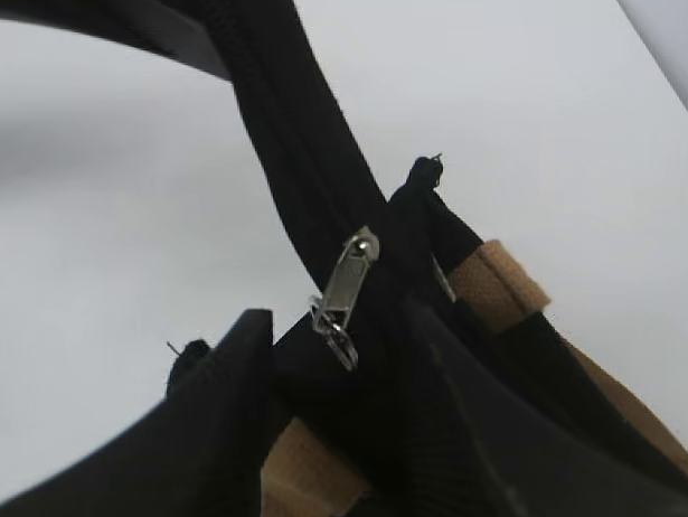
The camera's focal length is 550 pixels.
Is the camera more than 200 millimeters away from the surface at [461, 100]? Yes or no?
Yes.

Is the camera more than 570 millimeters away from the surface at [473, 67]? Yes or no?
No.

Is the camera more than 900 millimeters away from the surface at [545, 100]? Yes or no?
No.

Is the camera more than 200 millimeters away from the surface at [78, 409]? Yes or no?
Yes.

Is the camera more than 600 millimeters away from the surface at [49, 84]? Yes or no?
No.

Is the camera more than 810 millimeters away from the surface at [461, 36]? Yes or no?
No.

